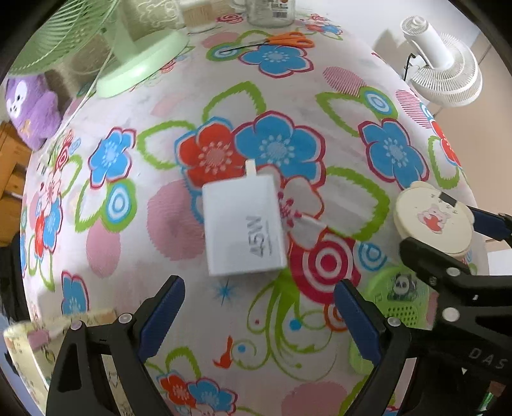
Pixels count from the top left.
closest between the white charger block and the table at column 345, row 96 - The white charger block
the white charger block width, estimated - 0.05 m
